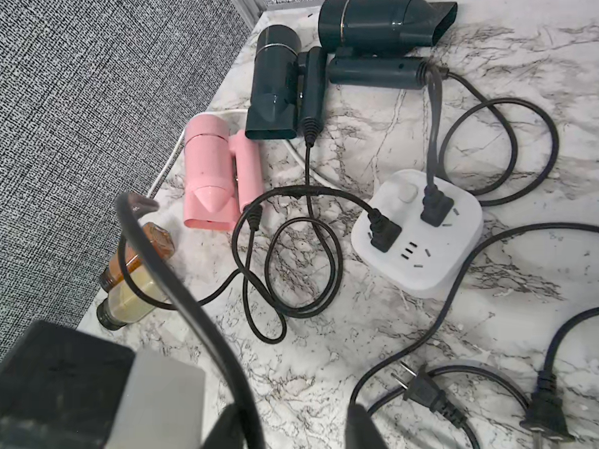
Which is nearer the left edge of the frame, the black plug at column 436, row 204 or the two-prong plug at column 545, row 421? the black plug
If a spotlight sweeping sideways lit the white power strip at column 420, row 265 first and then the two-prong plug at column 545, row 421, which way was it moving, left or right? right
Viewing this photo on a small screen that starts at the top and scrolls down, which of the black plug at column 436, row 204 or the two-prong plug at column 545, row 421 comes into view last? the two-prong plug
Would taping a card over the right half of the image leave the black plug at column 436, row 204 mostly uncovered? no
